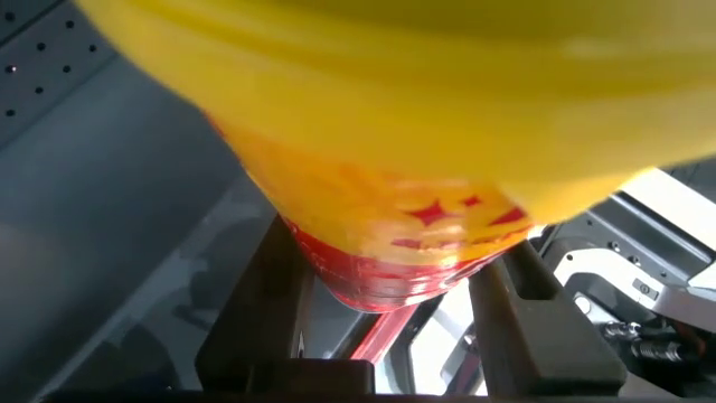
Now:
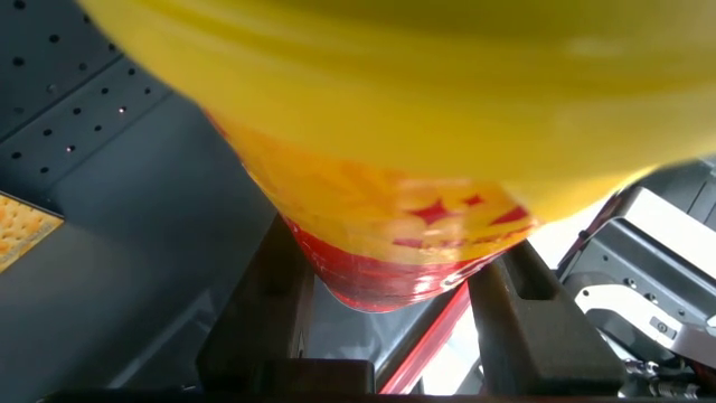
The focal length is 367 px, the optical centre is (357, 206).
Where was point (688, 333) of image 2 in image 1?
[670, 294]
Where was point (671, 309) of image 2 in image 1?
[654, 271]
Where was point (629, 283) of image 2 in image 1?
[612, 247]
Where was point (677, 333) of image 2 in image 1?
[659, 294]
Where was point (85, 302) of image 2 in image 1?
[35, 282]
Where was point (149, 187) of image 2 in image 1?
[102, 156]
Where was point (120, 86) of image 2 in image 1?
[59, 42]
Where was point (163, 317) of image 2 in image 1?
[125, 294]
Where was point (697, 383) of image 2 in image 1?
[678, 341]
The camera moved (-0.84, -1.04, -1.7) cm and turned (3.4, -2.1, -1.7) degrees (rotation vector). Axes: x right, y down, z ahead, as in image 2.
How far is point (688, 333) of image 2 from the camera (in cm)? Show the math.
In image 1: (670, 294)
Lens distortion: small
Without the rotation = (670, 294) rotated by (-3.4, 2.1, 1.7) degrees = (697, 331)
Shift in x = 697 − 688 = 9 px, too small to triangulate
Depth ≈ 32.4 cm
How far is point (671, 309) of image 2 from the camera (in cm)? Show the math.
In image 1: (654, 271)
Lens distortion: small
Without the rotation = (654, 271) rotated by (-3.4, 2.1, 1.7) degrees = (679, 306)
Shift in x = 679 − 671 = 8 px, too small to triangulate
Depth ≈ 37.1 cm
